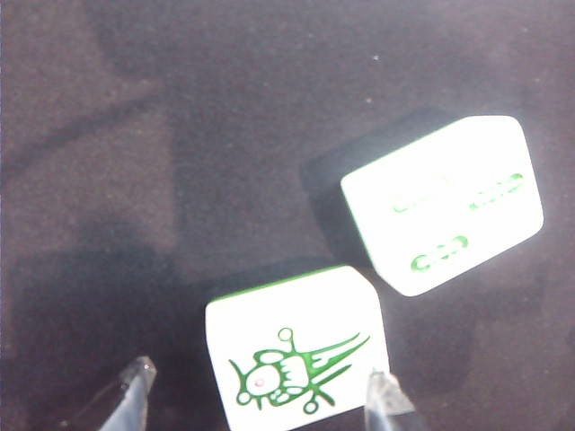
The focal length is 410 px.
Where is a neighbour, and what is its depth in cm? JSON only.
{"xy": [444, 201], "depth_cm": 10.2}
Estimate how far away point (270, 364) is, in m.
0.101
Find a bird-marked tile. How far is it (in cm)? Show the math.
Location: (296, 358)
Edges: (214, 374), (382, 330)
Size in the image = sqrt((382 - 214)^2 + (374 - 330)^2) = 174 px
Actual size ≈ 4.4 cm
Depth = focal length * actual size / size in the image = 410 * 4.4 / 174 = 10.4 cm
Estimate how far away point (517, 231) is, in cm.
10.9
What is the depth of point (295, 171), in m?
0.114
